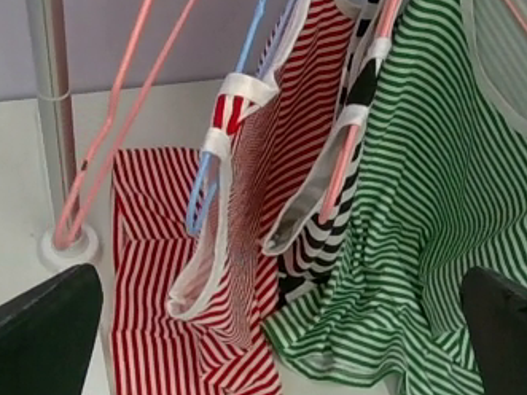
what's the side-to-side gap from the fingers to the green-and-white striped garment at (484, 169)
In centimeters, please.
Just about 17.2 cm to the right.

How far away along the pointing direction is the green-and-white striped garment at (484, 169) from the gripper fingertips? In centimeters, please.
29.9 cm in the pointing direction.

